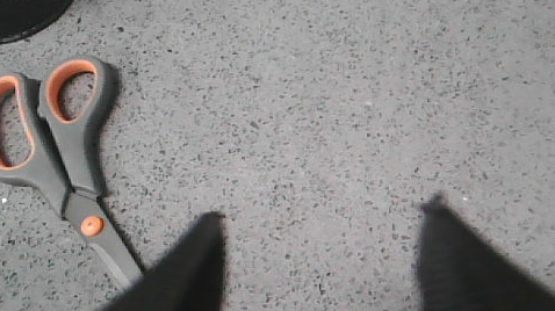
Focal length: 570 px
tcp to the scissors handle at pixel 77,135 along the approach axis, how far Estimated 18.2 cm.
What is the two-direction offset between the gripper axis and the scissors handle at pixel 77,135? Shift 13.1 cm to the left and 5.7 cm down.
